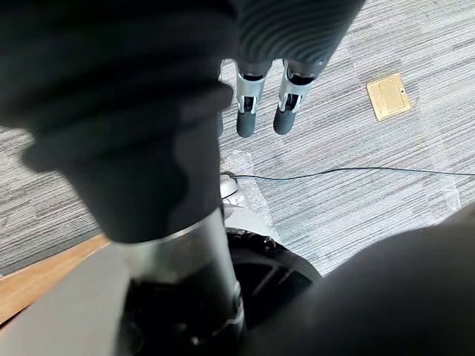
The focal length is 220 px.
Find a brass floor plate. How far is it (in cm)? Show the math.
Pixel: (387, 96)
Opposite edges: (381, 78), (395, 115)
Apparent span = sqrt((395 - 381)**2 + (115 - 78)**2) = 40 px
Physical span ~ 12.0 cm
Distance = focal length * physical span / apparent span = 220 * 12.0 / 40 = 66.0 cm
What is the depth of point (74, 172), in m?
0.064
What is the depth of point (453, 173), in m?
0.737
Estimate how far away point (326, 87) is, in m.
0.664
